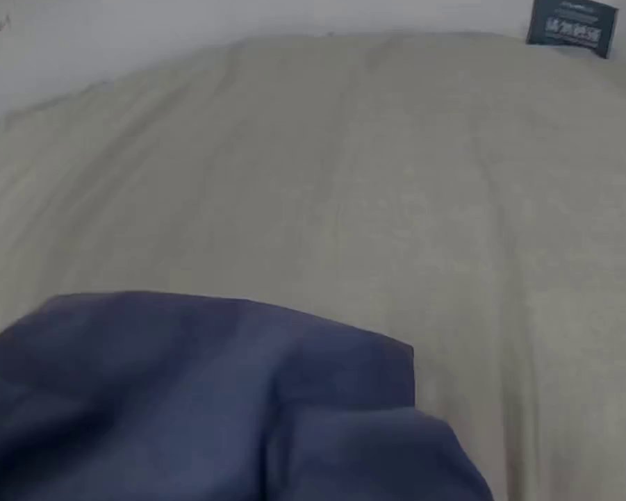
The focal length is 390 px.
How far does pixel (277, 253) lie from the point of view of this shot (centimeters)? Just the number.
17.8

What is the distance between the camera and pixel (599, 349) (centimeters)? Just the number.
11.3

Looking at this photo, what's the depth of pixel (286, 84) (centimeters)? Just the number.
39.4

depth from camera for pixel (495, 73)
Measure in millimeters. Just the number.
386

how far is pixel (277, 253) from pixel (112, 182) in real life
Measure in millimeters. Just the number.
177

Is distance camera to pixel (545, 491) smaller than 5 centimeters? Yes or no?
no

